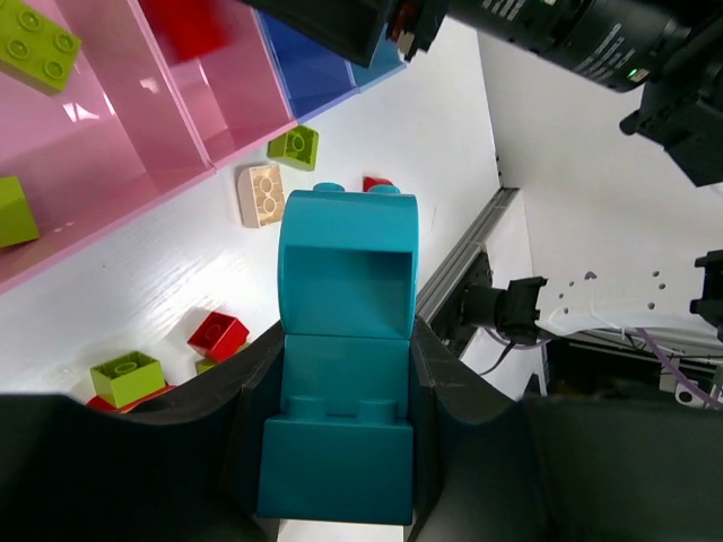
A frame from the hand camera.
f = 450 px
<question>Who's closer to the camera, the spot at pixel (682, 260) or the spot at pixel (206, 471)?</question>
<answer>the spot at pixel (206, 471)</answer>
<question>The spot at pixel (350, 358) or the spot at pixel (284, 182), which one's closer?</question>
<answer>the spot at pixel (350, 358)</answer>
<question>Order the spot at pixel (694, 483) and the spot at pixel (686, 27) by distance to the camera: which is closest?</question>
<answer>the spot at pixel (694, 483)</answer>
